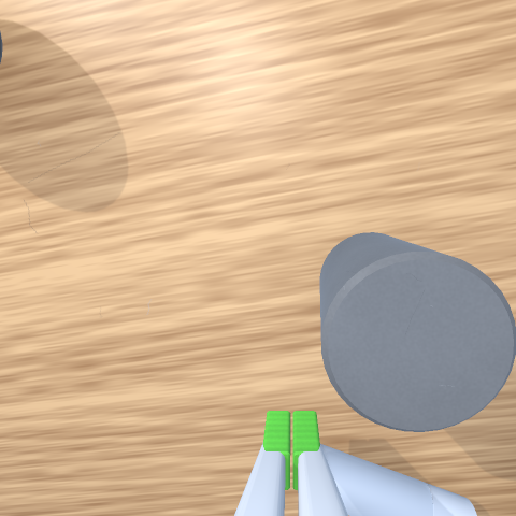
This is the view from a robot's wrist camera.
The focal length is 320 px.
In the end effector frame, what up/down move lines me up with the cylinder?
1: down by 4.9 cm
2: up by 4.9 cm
2
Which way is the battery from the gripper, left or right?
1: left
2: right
2
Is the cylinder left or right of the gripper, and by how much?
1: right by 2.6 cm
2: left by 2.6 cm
1
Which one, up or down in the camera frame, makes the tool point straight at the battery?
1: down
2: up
1
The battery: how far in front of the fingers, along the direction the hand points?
1.2 cm
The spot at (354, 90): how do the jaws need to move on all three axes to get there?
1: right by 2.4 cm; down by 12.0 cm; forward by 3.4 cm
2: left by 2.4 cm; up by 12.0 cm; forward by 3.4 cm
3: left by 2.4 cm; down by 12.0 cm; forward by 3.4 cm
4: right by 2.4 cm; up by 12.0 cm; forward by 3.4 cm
4
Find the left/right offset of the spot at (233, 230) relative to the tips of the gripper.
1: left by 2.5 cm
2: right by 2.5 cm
1
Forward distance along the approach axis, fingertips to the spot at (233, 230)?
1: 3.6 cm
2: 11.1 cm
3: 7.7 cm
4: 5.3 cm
1
